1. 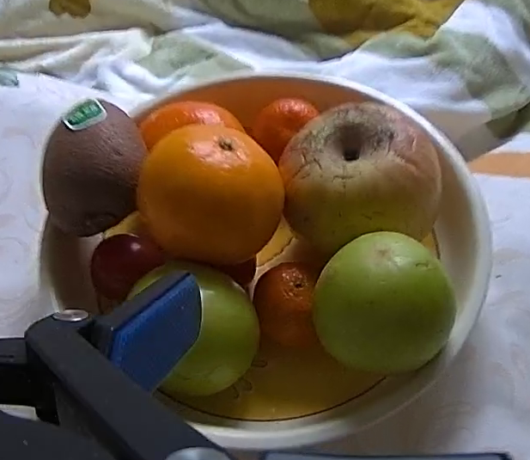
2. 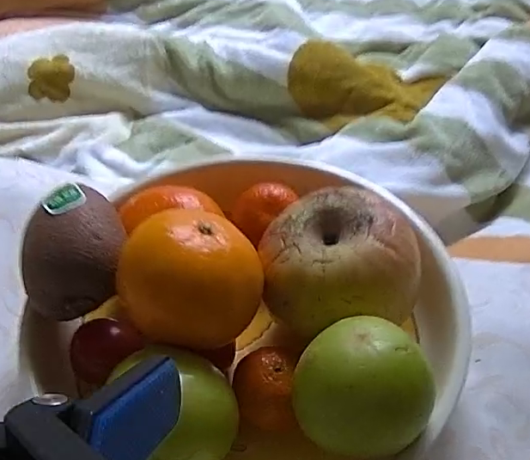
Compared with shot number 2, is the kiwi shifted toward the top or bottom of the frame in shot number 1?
top
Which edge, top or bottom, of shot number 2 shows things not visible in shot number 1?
top
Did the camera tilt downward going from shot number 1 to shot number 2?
no
